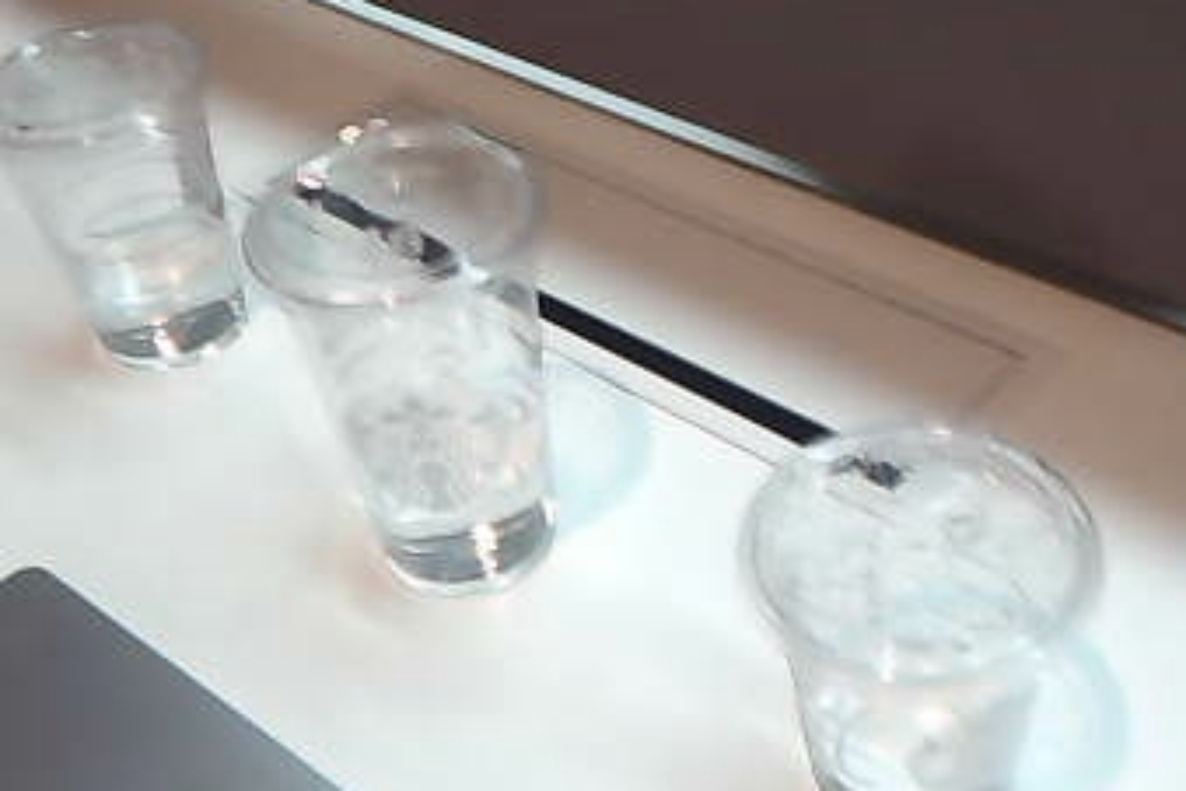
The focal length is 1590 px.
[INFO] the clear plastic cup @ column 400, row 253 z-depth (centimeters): 50.0
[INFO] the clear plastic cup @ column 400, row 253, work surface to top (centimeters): 15.0
